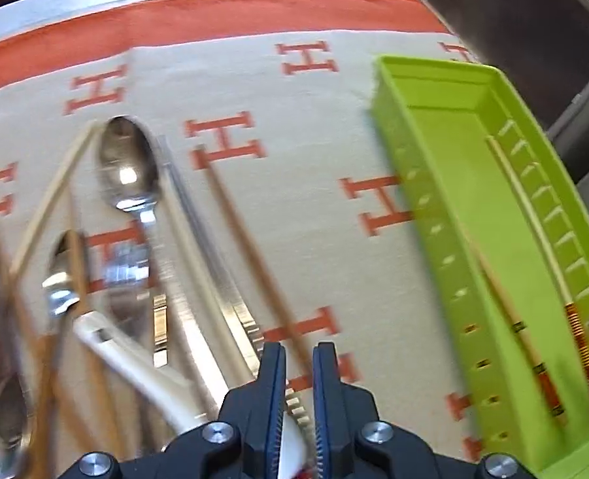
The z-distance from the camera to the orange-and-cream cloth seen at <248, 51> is 312 millimeters.
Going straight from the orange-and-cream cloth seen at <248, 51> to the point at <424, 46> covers 180 millimeters.
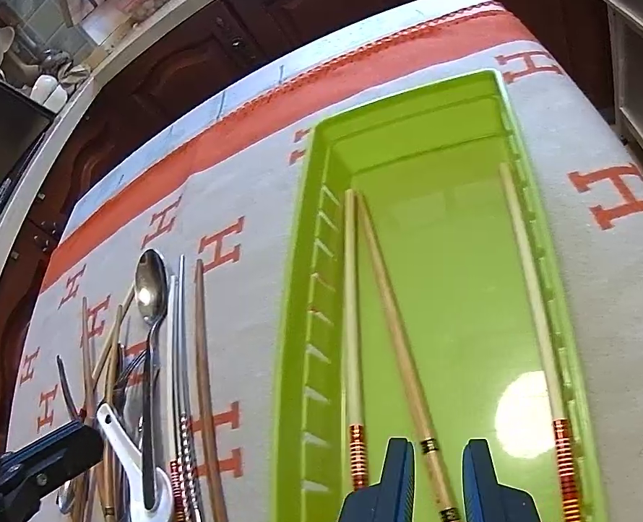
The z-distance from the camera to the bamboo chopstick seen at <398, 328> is 212 millimeters.
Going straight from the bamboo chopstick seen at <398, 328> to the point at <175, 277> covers 210 millimeters.
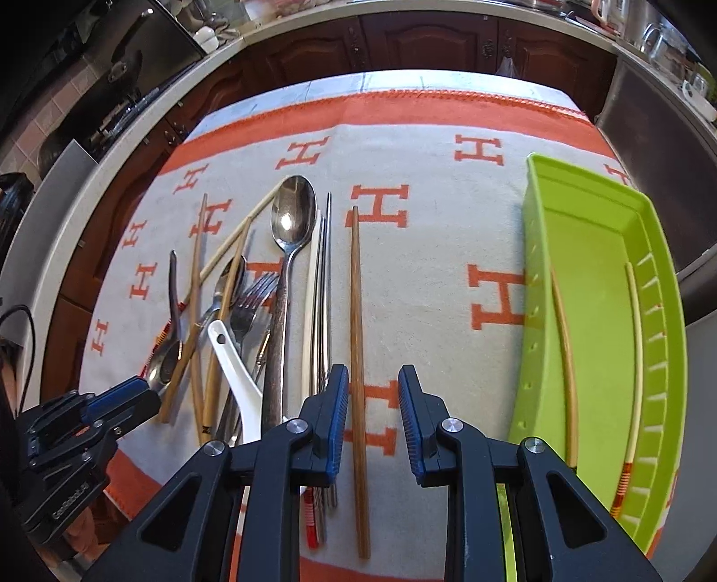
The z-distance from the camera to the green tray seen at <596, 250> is 158 millimeters.
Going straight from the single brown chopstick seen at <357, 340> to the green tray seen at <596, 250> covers 195 millimeters.
